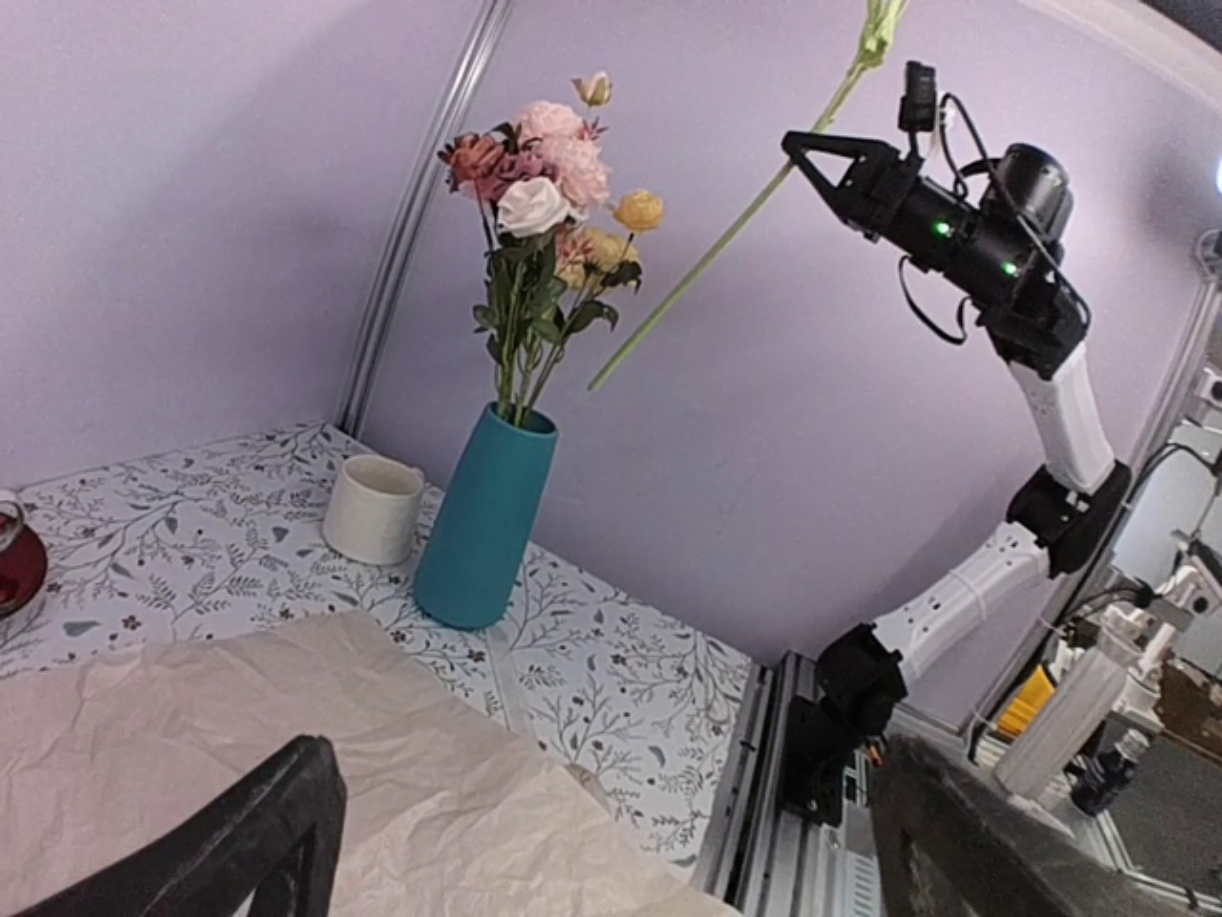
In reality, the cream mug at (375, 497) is 9.2 cm wide.
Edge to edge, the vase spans 8.5 cm.
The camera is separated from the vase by 58.7 cm.
